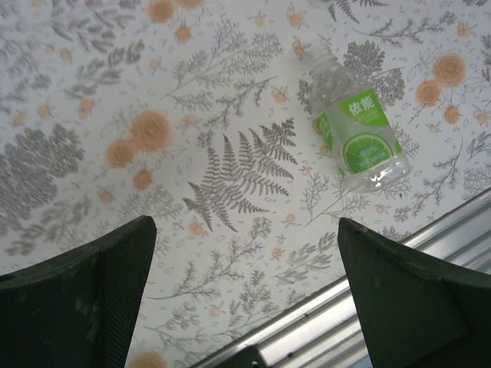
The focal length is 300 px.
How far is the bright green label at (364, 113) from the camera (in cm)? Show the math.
Physical span ≈ 3.2 cm
Opposite edges: (356, 95), (369, 125)
Span in pixels = √((369 − 356)² + (125 − 95)²) = 33 px
Distance from the camera = focal length × physical span ÷ span in pixels = 300 × 3.2 ÷ 33 = 29.1 cm
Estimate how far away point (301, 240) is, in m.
0.35
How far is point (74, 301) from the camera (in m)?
0.08
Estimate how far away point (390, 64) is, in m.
0.36
